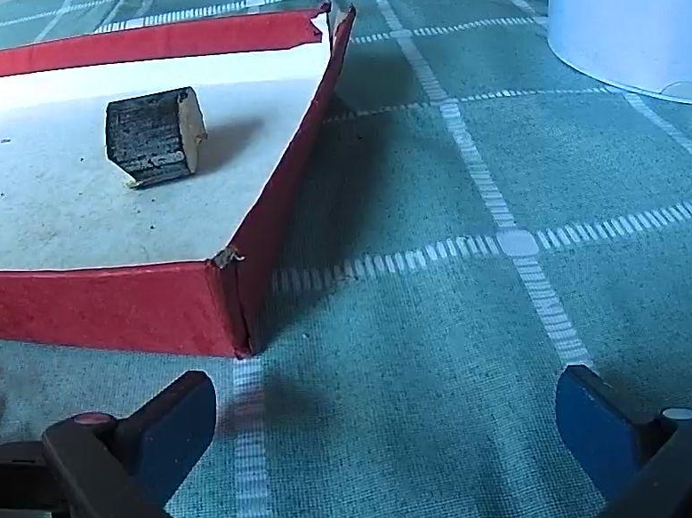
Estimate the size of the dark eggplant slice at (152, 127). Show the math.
True size ≈ 3.5 cm
Endpoints: (145, 94), (165, 183)
Size in pixels = √((165 − 145)² + (183 − 94)²) = 91 px
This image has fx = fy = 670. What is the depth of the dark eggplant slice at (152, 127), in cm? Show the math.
Distance from the camera = focal length × true size ÷ size in pixels = 670 × 3.5 ÷ 91 = 25.8 cm
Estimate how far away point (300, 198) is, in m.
0.246
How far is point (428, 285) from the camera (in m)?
0.202
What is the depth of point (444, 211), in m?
0.232
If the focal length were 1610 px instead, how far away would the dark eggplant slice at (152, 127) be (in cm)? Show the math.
Distance from the camera = focal length × true size ÷ size in pixels = 1610 × 3.5 ÷ 91 = 61.9 cm
